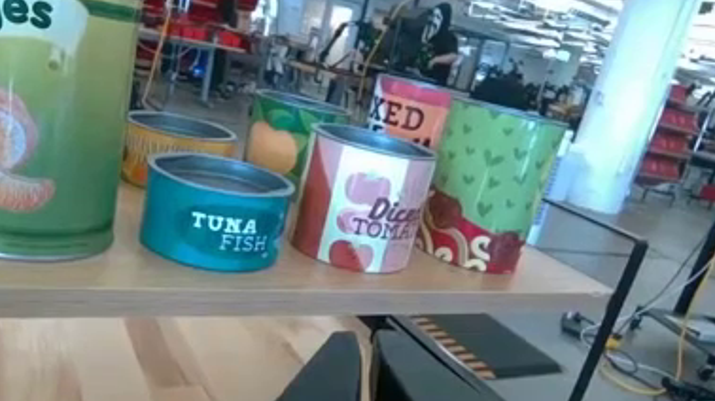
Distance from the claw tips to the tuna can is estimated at 16.5 cm.
